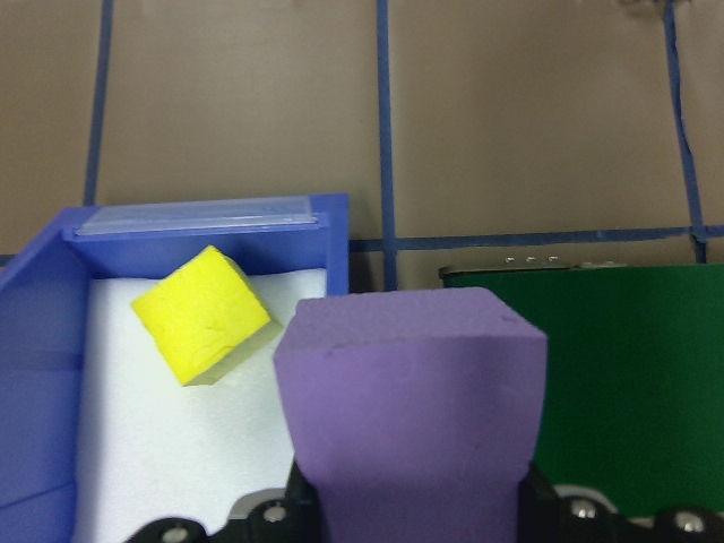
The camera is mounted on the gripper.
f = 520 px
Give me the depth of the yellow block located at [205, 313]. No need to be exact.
12 in, roughly.
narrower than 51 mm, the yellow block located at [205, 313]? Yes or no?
No
